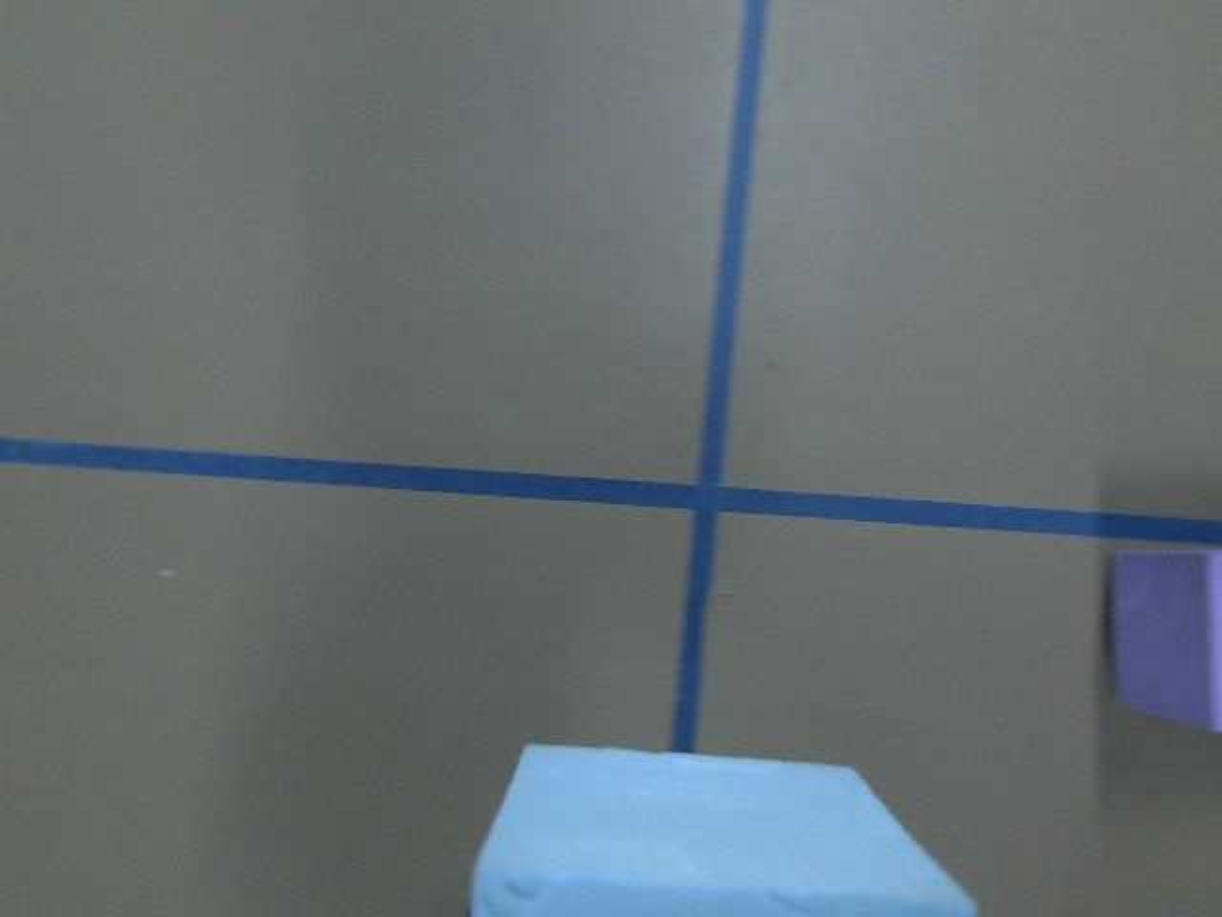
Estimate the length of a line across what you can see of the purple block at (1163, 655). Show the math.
True size ~ 5.8 cm
Opposite edges: (1163, 551), (1163, 719)
Size in pixels = 719 - 551 = 168 px
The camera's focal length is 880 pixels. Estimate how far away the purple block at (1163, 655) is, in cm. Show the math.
Depth = focal length * true size / size in pixels = 880 * 5.8 / 168 = 30.4 cm
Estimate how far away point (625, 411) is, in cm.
34.3
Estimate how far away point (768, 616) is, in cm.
33.4
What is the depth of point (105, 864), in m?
0.32
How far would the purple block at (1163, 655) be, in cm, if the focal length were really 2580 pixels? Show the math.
Depth = focal length * true size / size in pixels = 2580 * 5.8 / 168 = 89.1 cm
